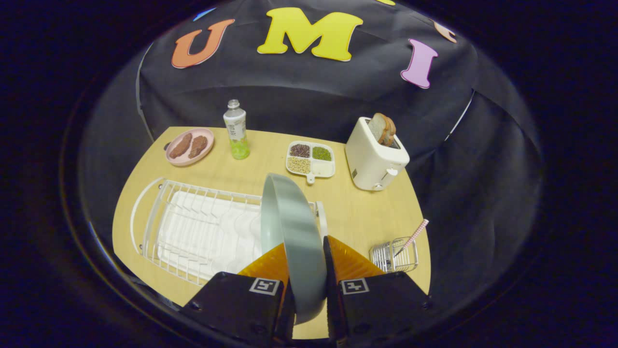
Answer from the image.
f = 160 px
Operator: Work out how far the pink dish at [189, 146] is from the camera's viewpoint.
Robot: 45.9 centimetres
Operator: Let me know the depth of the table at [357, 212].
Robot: 43.7 centimetres
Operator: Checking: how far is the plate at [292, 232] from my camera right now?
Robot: 9.4 centimetres
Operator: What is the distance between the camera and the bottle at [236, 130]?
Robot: 39.2 centimetres
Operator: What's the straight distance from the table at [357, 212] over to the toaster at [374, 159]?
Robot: 18.2 centimetres
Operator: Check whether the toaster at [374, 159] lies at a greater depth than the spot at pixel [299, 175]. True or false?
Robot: false
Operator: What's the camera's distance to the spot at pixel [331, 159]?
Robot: 54.8 centimetres
